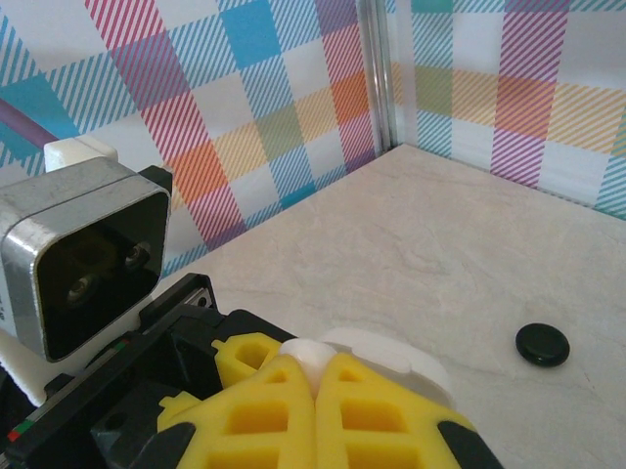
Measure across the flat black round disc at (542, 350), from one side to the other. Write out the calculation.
Actual size ≈ 4.6 cm
Edges: (542, 323), (542, 366)
Size in the image = 366 - 323 = 43 px
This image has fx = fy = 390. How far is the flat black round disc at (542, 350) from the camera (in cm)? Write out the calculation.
Distance = focal length · actual size / size in the image = 390 · 4.6 / 43 = 41.7 cm
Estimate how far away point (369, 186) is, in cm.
73.4
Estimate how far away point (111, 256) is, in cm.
10.1
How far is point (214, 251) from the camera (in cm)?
68.2
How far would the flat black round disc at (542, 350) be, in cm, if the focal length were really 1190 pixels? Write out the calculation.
Distance = focal length · actual size / size in the image = 1190 · 4.6 / 43 = 127.3 cm
